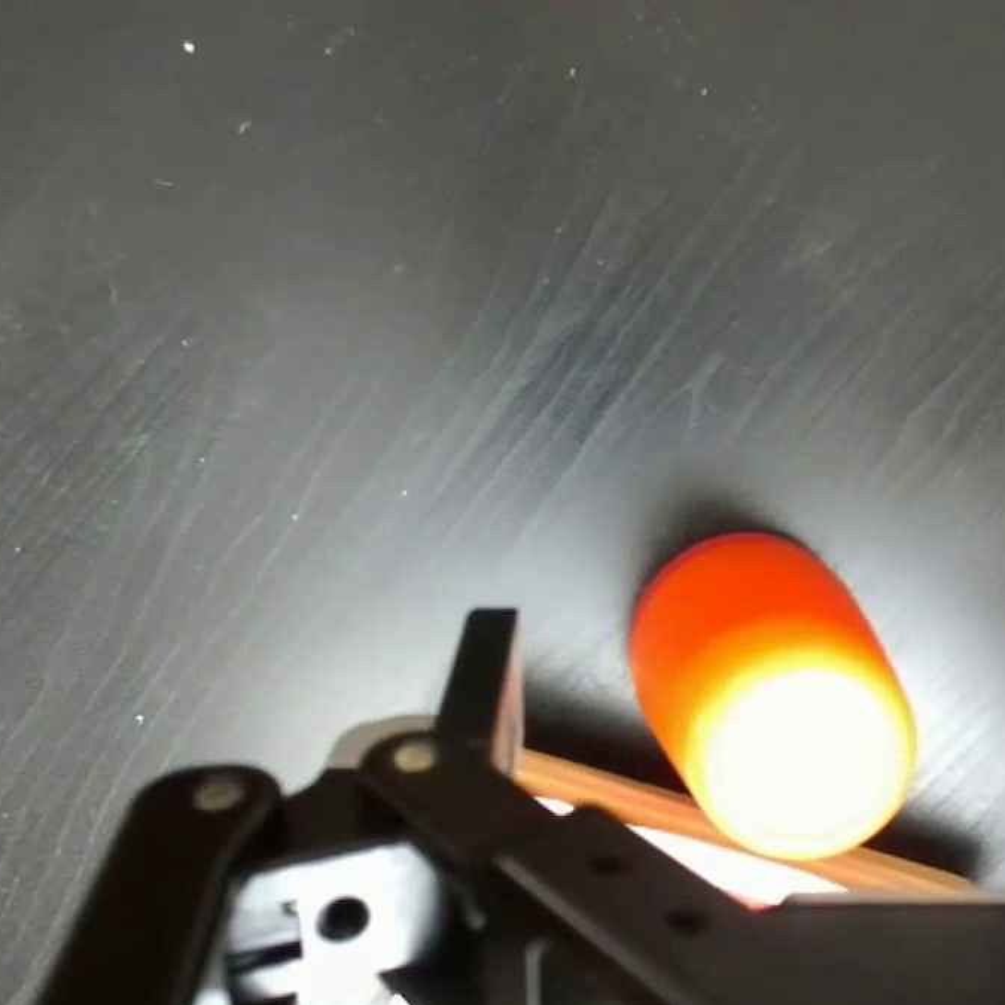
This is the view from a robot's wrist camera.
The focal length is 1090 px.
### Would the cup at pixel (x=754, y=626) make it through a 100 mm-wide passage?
yes

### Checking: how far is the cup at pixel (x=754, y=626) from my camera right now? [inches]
roughly 11.0 in

